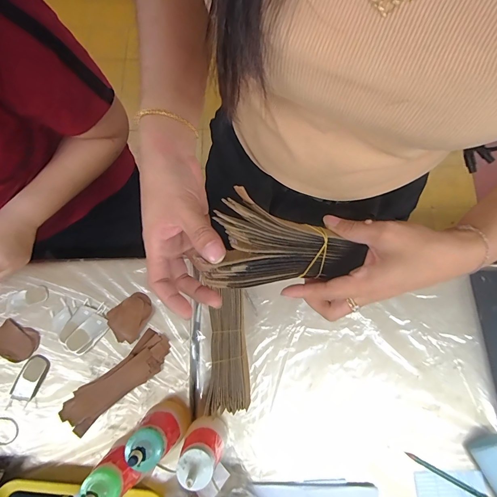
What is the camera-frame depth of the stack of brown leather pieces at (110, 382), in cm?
51.1
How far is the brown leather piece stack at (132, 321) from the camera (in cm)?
54.1
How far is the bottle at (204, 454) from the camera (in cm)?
43.1
